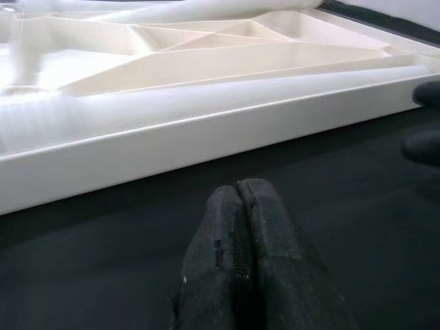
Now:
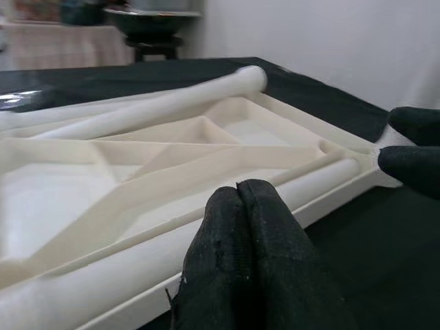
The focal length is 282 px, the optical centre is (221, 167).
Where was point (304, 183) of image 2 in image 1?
[363, 70]
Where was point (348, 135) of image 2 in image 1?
[423, 43]
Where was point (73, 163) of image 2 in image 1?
[110, 47]
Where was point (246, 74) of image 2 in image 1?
out of view
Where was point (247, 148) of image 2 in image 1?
[296, 43]
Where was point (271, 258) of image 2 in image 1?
on the gripper
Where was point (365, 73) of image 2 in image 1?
out of view
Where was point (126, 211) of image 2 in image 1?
[157, 81]
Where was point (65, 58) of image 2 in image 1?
out of view
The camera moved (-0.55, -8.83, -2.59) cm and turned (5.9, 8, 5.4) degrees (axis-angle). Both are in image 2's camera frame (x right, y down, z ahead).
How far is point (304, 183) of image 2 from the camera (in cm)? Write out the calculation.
In image 1: (363, 70)
Lens distortion: small
Corrected for the turn = (363, 70) rotated by (-5.9, -8, -5.4) degrees = (306, 96)
Disparity in y = 96 − 183 = -87 px
Pixels from centre = 96 − 167 = -71 px
Depth = (focal length × move down − pixels from centre × move ahead) / disparity = (282 × (-8.83) − (-71) × (-2.59)) / (-87) = (-2490.06 − 183.89) / (-87) = -2673.95 / (-87) = 30.7 cm
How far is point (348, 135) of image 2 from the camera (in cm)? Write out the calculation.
In image 1: (423, 43)
Lens distortion: small
Corrected for the turn = (423, 43) rotated by (-5.9, -8, -5.4) degrees = (353, 70)
Disparity in y = 70 − 135 = -65 px
Pixels from centre = 70 − 167 = -97 px
Depth = (focal length × move down − pixels from centre × move ahead) / disparity = (282 × (-8.83) − (-97) × (-2.59)) / (-65) = (-2490.06 − 251.23) / (-65) = -2741.29 / (-65) = 42.2 cm
